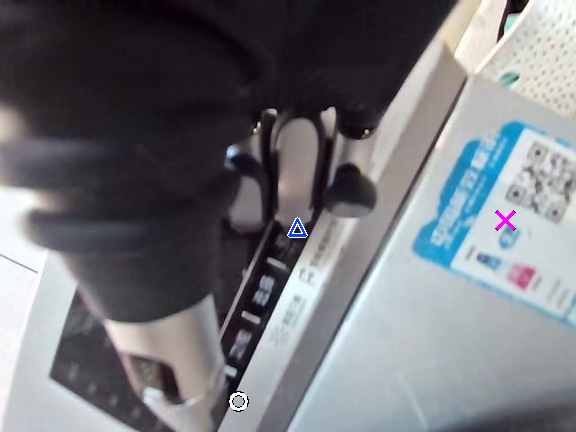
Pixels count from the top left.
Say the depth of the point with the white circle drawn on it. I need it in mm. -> The range from the camera to the point with the white circle drawn on it is 122 mm.
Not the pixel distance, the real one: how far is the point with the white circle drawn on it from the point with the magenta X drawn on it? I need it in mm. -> The 3D distance between the point with the white circle drawn on it and the point with the magenta X drawn on it comes to 135 mm.
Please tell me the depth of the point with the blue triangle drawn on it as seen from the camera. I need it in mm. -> The point with the blue triangle drawn on it has a depth from the camera of 110 mm.
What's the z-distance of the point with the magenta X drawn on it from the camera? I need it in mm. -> The camera sees the point with the magenta X drawn on it at a depth of 105 mm.
